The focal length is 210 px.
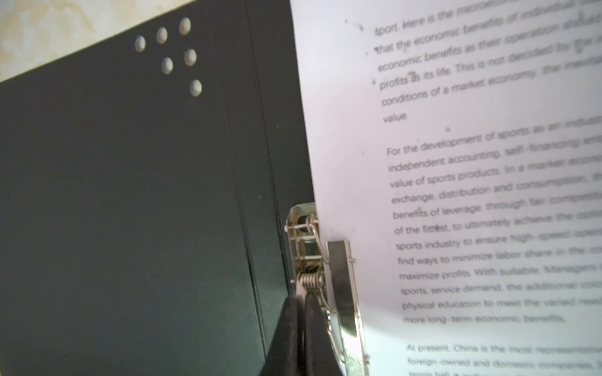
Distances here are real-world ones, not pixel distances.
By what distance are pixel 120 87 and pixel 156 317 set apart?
134mm

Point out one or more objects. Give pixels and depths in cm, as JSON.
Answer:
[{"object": "metal clip", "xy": [339, 279], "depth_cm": 10.2}]

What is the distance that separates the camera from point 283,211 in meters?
0.111

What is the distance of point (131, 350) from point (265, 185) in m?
0.141

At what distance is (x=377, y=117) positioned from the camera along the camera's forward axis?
0.093 meters

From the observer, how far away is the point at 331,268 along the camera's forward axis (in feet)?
0.335

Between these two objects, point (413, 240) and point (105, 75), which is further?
point (105, 75)

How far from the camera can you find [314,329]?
2.84 inches

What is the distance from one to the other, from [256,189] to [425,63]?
0.093 m

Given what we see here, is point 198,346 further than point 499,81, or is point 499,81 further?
point 198,346

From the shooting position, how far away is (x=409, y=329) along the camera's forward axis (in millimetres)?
99

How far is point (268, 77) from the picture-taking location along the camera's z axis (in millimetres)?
107

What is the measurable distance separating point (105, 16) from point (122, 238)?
127 millimetres

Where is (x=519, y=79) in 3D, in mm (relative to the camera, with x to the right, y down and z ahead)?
(85, -39, 81)

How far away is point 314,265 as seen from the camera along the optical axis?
10.6 centimetres

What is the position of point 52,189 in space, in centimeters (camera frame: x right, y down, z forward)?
(-16.7, 0.0, 14.2)

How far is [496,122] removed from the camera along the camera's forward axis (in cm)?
8.4

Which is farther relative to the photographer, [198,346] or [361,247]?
[198,346]
